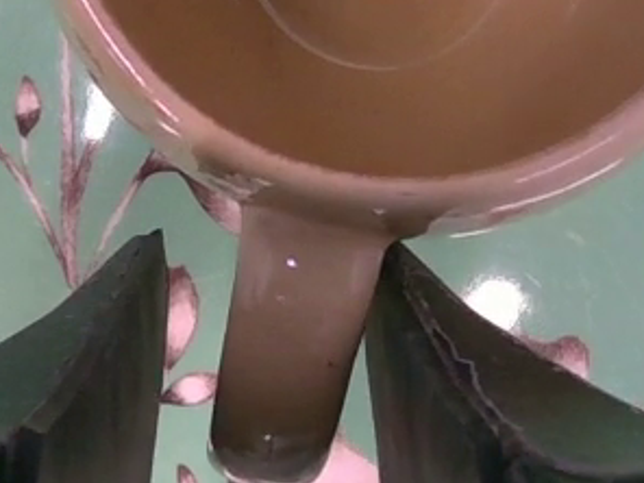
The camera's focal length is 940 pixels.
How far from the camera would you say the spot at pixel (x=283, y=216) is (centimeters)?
11.4 cm
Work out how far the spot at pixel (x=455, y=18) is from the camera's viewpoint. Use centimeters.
17.4 cm
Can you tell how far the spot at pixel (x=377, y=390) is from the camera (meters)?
0.130 m
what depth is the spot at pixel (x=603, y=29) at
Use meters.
0.128 m
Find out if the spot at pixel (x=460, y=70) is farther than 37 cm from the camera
nope
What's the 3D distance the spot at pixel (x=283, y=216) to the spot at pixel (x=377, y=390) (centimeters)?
3.1 cm
